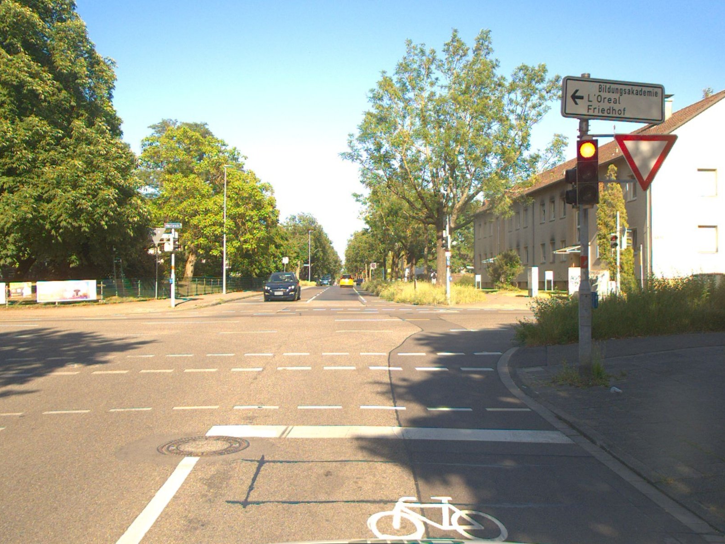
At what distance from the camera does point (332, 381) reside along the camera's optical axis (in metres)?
10.00

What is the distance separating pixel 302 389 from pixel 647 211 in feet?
106

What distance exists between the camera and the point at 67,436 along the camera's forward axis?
6952mm

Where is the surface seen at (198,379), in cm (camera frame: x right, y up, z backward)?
(-230, -143, -1026)

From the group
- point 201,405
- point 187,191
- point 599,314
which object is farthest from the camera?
point 187,191

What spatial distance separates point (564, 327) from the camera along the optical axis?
45.9 ft

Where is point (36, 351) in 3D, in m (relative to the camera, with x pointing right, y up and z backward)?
(-6.49, -1.50, -14.64)

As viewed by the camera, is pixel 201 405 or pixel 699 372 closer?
pixel 201 405

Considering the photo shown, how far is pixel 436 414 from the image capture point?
7900 millimetres

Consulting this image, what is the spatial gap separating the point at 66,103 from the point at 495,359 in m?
29.0

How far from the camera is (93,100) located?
113 feet

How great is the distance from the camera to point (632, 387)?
29.5 feet

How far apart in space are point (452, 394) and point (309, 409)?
2.00 m

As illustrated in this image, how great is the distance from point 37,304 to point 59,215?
476cm

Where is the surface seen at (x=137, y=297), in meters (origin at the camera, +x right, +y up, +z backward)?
(-10.79, -1.16, -35.28)

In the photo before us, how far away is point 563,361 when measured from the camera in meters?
11.7

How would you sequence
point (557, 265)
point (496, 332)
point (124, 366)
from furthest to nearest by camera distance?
point (557, 265) > point (496, 332) > point (124, 366)

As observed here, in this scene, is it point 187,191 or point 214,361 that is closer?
point 214,361

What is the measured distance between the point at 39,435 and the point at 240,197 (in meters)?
47.4

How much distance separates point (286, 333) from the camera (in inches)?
692

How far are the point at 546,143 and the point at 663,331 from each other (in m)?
24.6

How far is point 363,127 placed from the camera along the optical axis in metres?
38.5

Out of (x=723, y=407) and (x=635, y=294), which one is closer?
(x=723, y=407)
